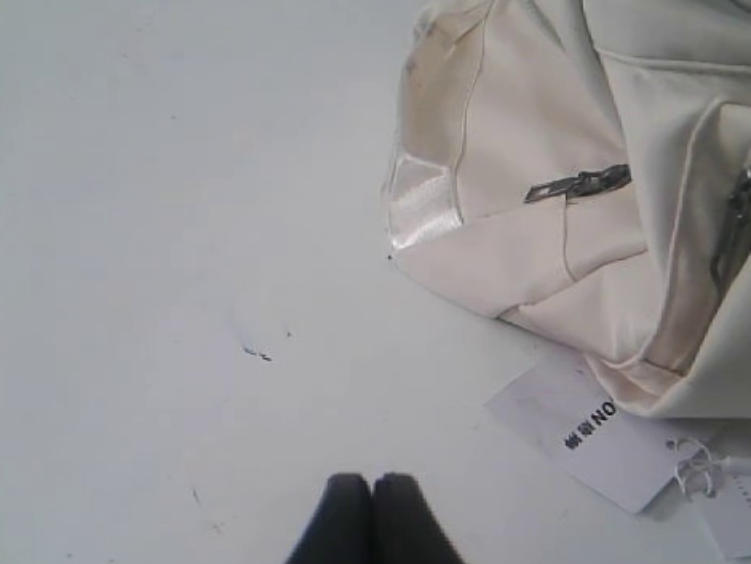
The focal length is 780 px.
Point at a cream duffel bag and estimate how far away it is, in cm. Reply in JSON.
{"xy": [566, 141], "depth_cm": 31.8}
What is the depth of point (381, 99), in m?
0.483
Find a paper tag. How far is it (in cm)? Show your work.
Position in the image: (556, 406)
Edges: (522, 376), (673, 471)
Size in pixels = √((673 − 522)² + (471 − 376)²) = 178 px
Physical size ≈ 6.3 cm
Distance = focal length × physical size ÷ size in pixels = 780 × 6.3 ÷ 178 = 27.6 cm
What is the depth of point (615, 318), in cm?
25.9
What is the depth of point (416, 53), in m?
0.437
